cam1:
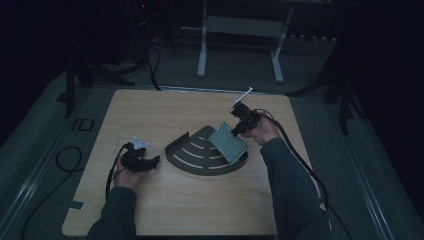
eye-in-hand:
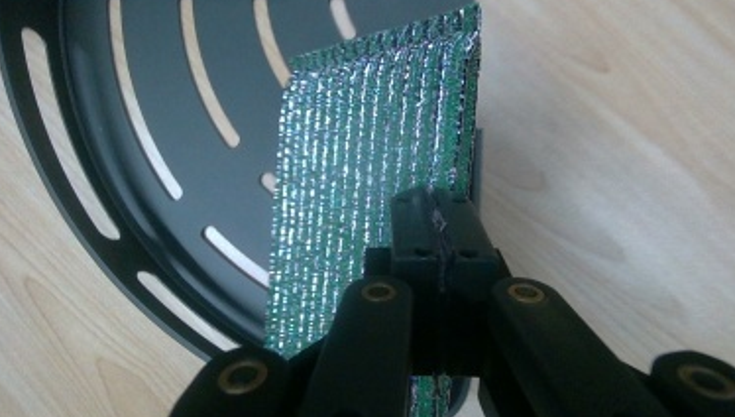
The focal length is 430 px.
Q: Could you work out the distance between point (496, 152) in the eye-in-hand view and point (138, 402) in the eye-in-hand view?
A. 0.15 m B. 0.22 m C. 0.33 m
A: B
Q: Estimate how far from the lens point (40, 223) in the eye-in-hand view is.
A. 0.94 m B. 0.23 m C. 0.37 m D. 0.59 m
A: B
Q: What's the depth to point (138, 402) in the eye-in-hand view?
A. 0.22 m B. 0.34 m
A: A
